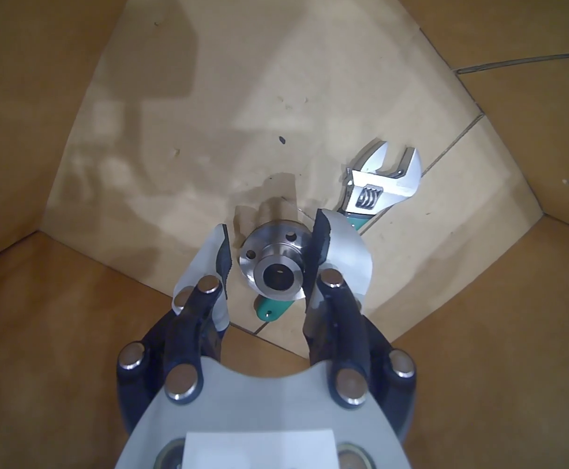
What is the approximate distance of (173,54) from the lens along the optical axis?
102mm

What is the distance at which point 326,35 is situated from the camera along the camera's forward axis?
10.5 cm

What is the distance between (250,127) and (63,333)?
14.8 cm

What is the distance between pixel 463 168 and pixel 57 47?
22.1cm

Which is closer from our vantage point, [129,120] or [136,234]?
[129,120]

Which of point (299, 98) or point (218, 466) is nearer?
point (218, 466)

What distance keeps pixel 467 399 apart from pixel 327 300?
17.0cm

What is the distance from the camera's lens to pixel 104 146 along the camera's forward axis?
11.7 cm

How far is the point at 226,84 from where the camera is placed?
0.365 ft

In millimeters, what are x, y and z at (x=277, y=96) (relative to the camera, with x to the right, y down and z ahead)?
(-4, -74, 117)

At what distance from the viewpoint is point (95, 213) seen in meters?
0.133

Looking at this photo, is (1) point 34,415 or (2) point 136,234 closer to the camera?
(1) point 34,415

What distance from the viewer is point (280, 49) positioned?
0.106 m

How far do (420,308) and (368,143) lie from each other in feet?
0.522

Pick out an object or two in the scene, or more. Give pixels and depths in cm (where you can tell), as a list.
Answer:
- adjustable wrench (383, 182): 13.7 cm
- round metal flange (272, 265)

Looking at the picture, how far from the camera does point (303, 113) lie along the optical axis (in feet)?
0.399

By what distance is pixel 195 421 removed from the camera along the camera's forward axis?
0.050 meters

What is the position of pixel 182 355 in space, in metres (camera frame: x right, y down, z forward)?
(-0.029, 0.035, 0.062)
